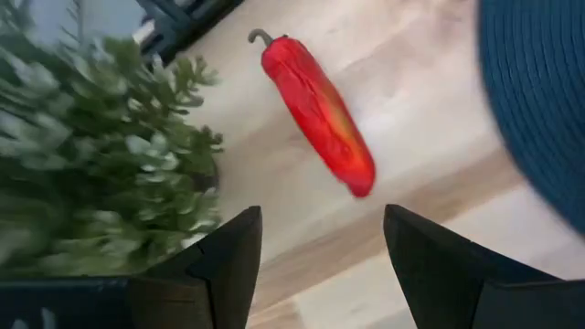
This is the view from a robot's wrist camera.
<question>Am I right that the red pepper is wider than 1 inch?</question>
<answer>Yep</answer>
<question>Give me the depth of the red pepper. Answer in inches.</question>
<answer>7.7 inches</answer>
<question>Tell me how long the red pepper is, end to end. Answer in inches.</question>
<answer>5.0 inches</answer>
